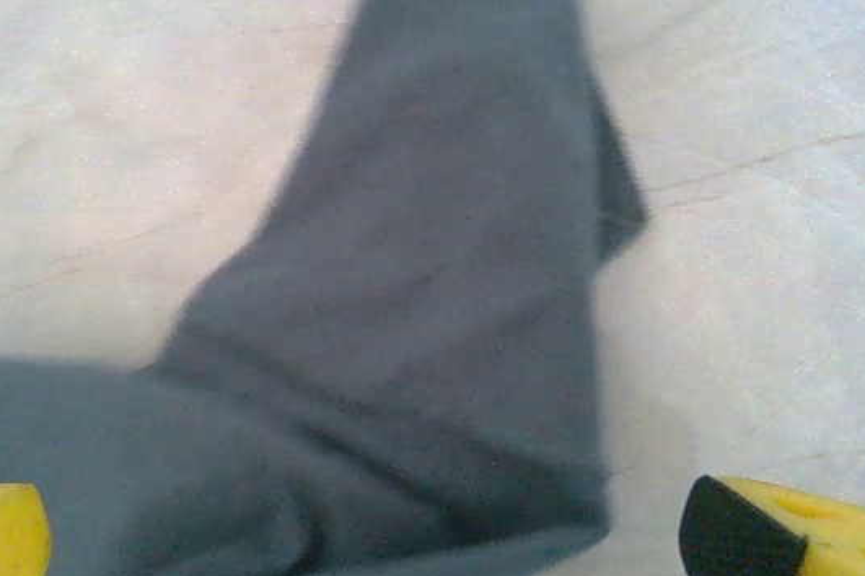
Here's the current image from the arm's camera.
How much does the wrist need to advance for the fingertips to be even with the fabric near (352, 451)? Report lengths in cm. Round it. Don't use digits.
Eight centimetres.

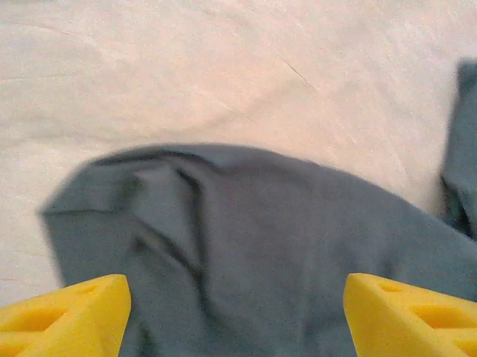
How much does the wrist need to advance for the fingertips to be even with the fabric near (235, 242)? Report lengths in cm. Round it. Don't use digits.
Eleven centimetres.

